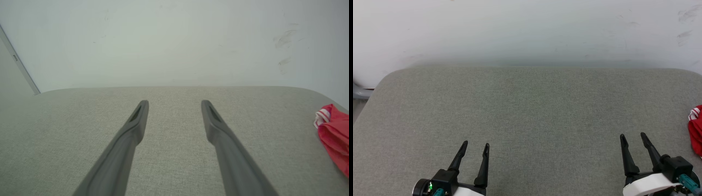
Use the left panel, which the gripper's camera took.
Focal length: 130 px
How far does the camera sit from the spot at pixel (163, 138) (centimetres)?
24.8 centimetres.
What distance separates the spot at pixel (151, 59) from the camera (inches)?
25.1 inches.
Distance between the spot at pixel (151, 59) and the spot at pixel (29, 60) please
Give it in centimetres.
82.2 centimetres.
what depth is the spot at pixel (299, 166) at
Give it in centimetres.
18.2 centimetres.
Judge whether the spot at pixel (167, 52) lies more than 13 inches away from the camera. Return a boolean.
True
